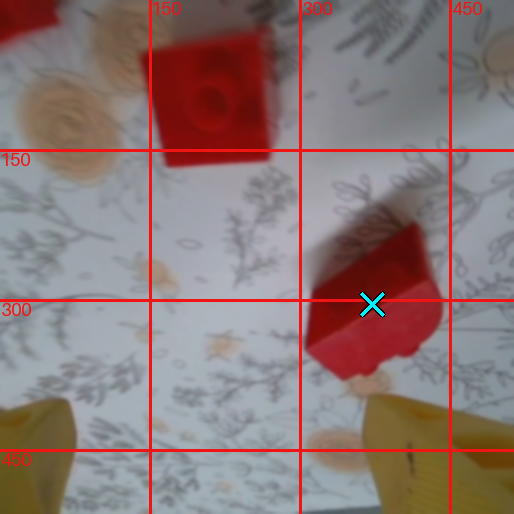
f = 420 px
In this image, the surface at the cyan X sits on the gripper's right.
